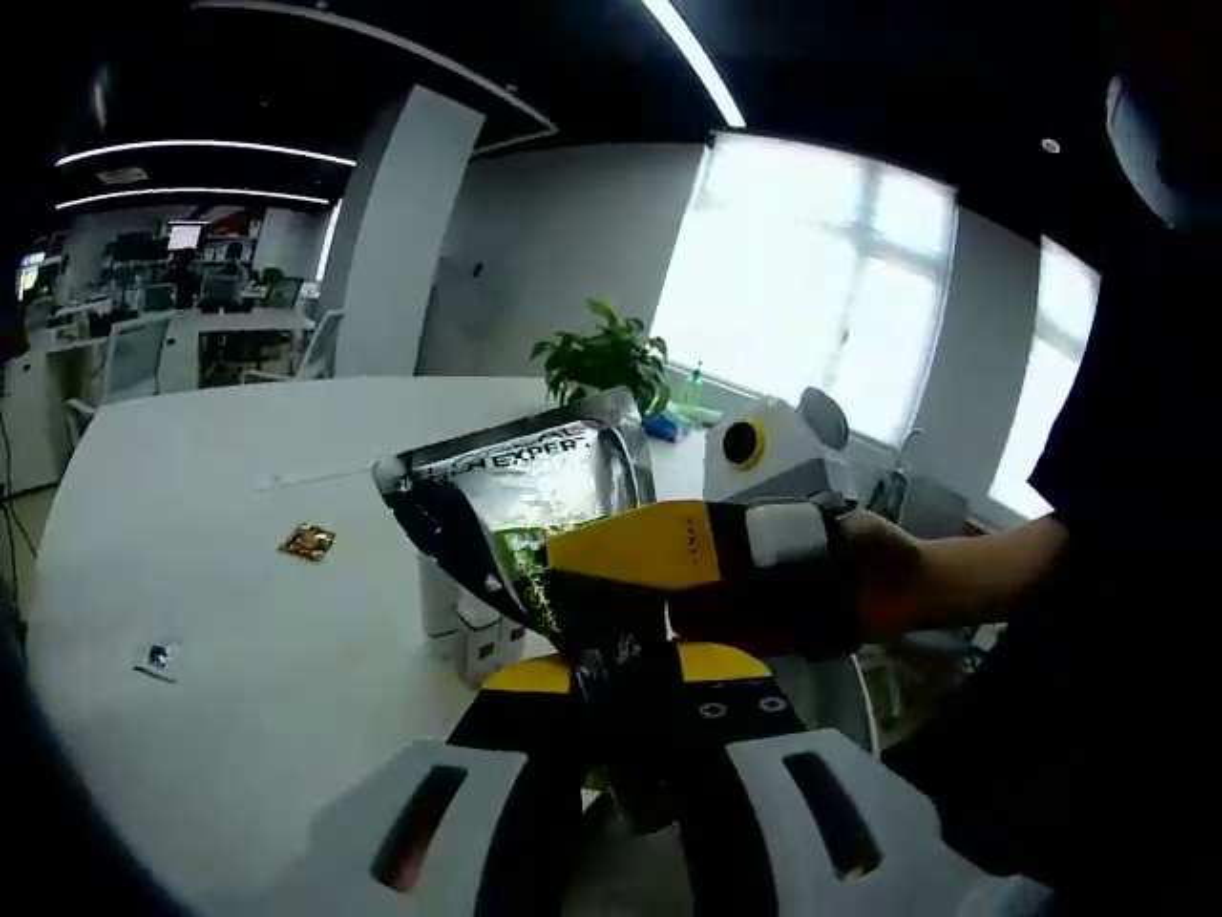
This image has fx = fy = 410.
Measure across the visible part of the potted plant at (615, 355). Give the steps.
Actual size ~ 37.2 cm
Edge pixels: (537, 343), (665, 364)
Apparent size = sqrt((665 - 537)**2 + (364 - 343)**2) = 130 px
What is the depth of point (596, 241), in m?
2.712
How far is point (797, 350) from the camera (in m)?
2.222
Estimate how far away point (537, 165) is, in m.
2.864
